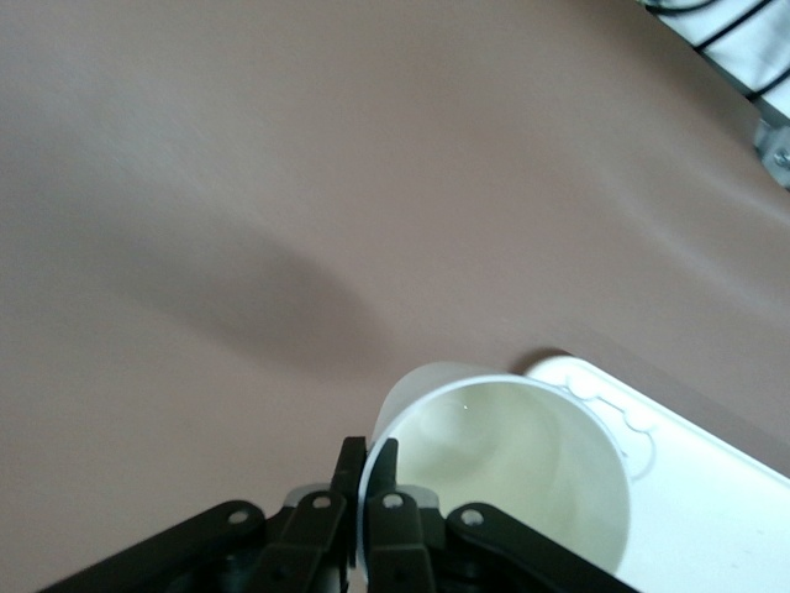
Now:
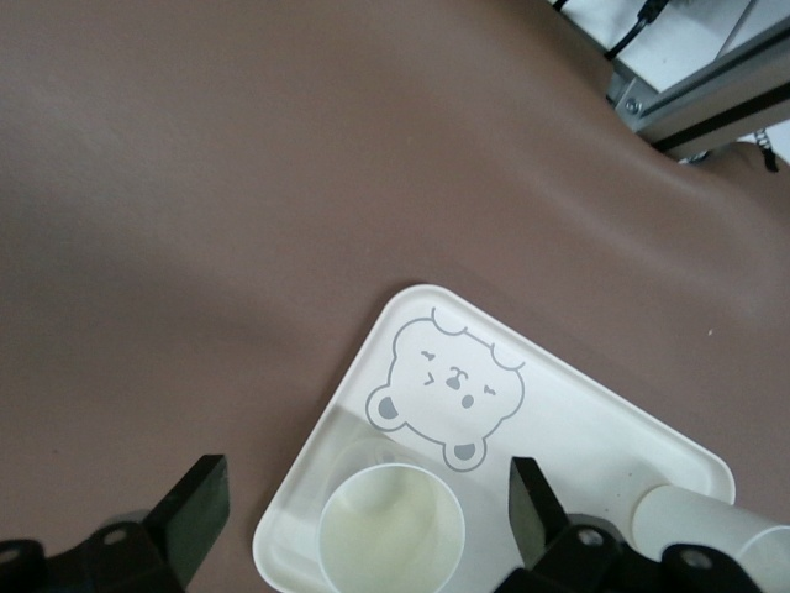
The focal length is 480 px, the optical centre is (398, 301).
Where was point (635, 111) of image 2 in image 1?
[783, 163]
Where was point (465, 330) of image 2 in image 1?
[599, 396]
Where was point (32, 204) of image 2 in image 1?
[191, 291]
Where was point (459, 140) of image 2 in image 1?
[595, 203]
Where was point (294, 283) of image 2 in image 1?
[433, 356]
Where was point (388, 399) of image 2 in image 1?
hidden
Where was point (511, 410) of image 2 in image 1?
[642, 471]
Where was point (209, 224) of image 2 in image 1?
[352, 302]
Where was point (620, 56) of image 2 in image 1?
[766, 97]
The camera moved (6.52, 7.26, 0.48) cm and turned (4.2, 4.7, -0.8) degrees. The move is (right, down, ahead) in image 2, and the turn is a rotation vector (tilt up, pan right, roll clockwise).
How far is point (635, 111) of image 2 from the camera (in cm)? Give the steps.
In image 1: (783, 163)
Lens distortion: small
With the camera's turn undone = (783, 163) rotated by (-4.2, -4.7, 0.8) degrees = (718, 212)
Shift in y = 212 - 111 = 101 px
Pixels from centre = 212 - 301 = -89 px
Depth = (focal length × move down - pixels from centre × move ahead) / shift = (480 × 7.26 - (-89) × 0.48) / 101 = (3484.8 - (-42.72)) / 101 = 3527.52 / 101 = 34.9 cm
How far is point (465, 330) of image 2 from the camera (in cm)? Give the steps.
In image 1: (599, 396)
Lens distortion: small
With the camera's turn undone = (599, 396) rotated by (-4.2, -4.7, 0.8) degrees = (556, 432)
Shift in y = 432 - 330 = 102 px
Pixels from centre = 432 - 301 = 131 px
Depth = (focal length × move down - pixels from centre × move ahead) / shift = (480 × 7.26 - 131 × 0.48) / 102 = (3484.8 - 62.88) / 102 = 3421.92 / 102 = 33.5 cm
